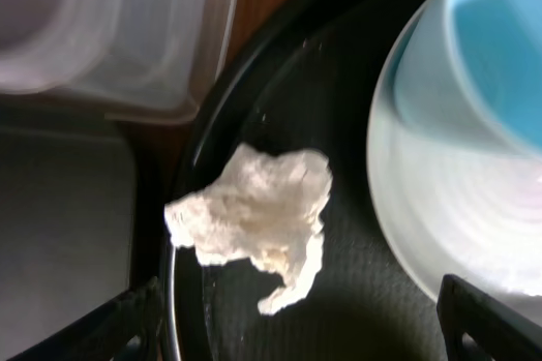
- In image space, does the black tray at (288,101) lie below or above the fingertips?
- Above.
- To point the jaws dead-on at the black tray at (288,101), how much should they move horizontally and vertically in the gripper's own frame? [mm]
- 7 millimetres to the left / 30 millimetres up.
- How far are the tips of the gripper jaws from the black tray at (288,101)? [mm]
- 105 millimetres.
